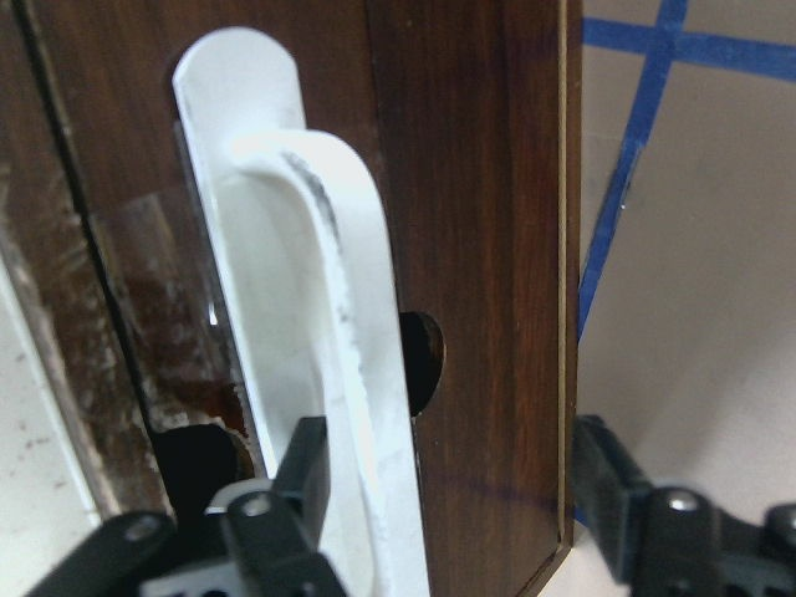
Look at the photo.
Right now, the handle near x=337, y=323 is 57 mm from the gripper tips.
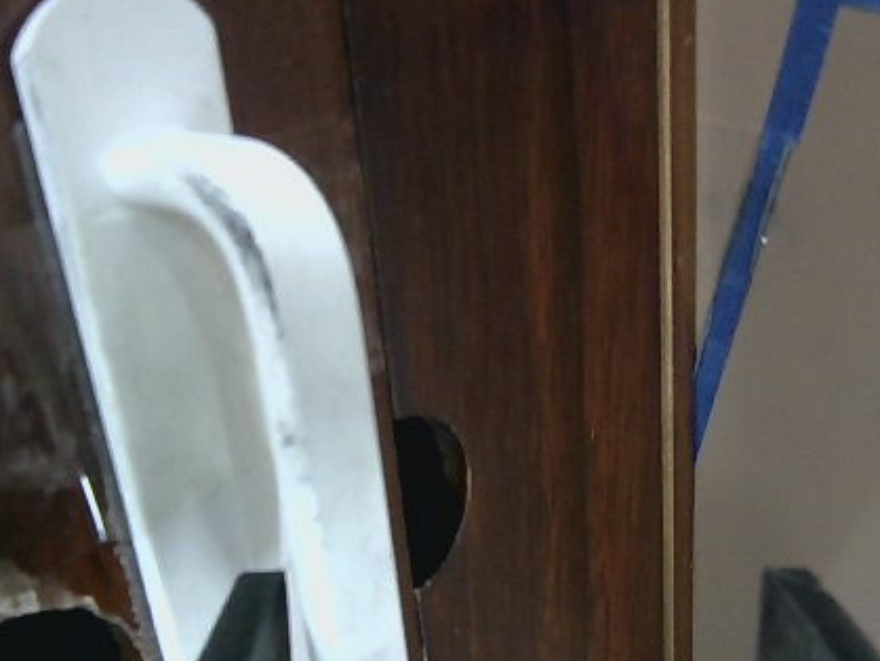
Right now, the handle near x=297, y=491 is 50 mm from the gripper tips.
